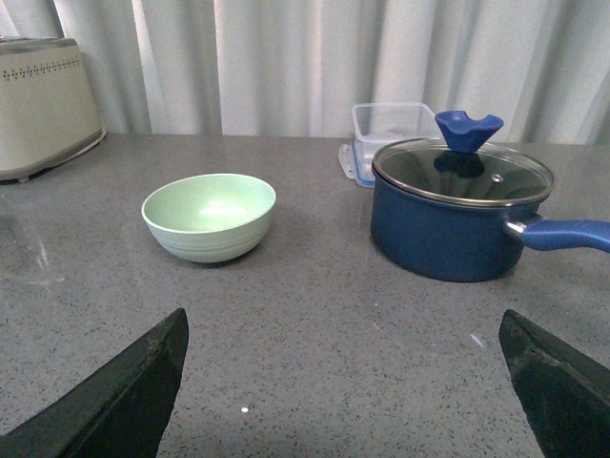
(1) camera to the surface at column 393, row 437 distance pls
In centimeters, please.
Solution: Approx. 22.8 centimeters.
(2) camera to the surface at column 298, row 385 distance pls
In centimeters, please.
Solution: Approx. 26.0 centimeters.
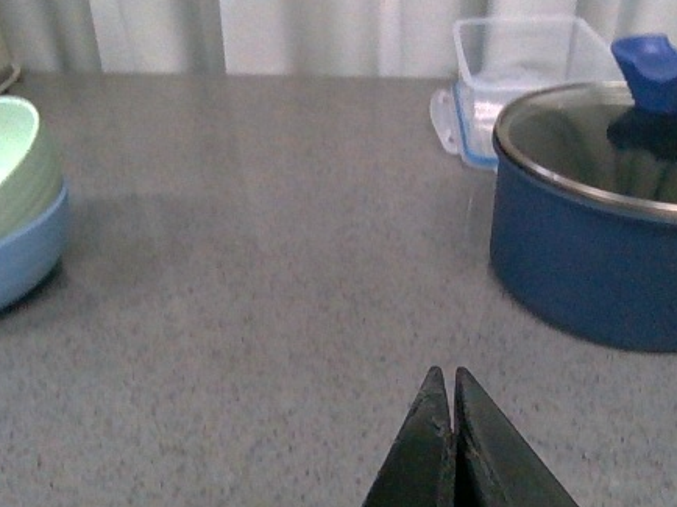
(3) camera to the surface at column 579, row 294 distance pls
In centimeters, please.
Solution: Approx. 30.2 centimeters.
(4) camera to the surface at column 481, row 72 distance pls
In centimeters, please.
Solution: Approx. 67.6 centimeters.
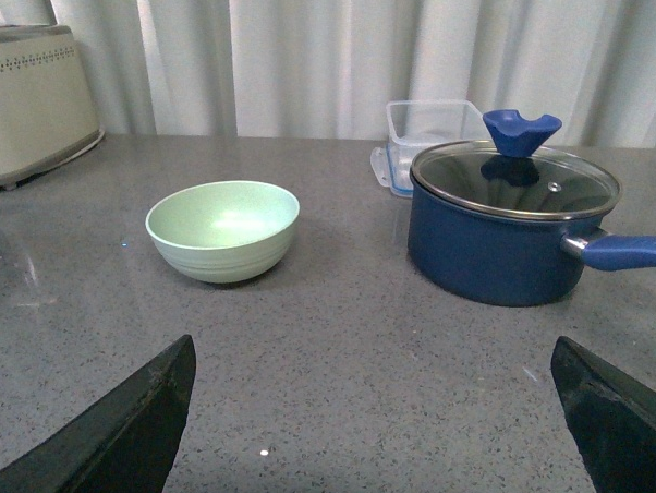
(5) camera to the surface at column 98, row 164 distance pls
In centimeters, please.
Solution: Approx. 65.8 centimeters.
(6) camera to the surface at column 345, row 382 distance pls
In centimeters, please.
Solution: Approx. 28.6 centimeters.
